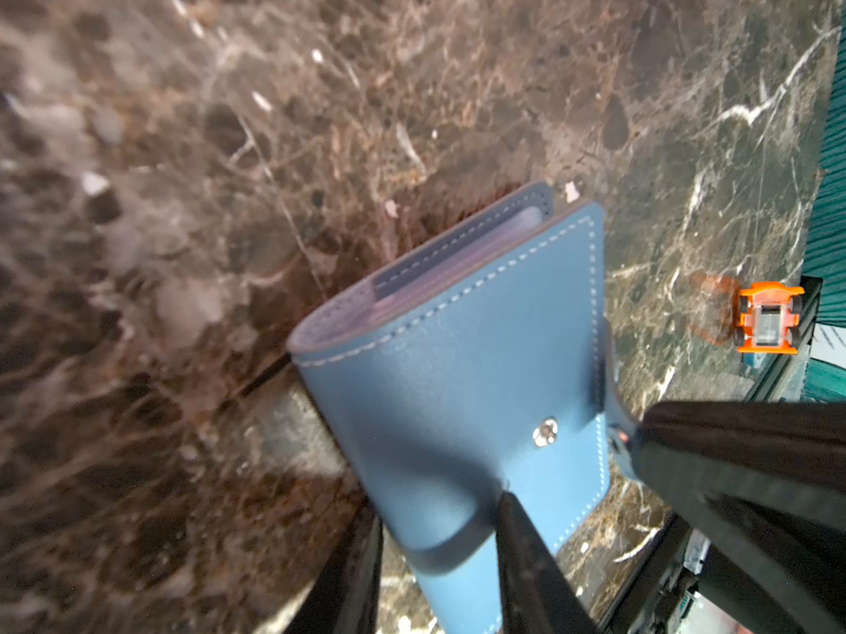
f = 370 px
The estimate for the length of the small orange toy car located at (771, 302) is 4.5 centimeters.
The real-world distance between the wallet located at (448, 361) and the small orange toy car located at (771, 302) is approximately 25.5 centimeters.
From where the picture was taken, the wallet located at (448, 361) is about 7.4 centimeters away.
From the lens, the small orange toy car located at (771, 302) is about 22.6 centimeters away.
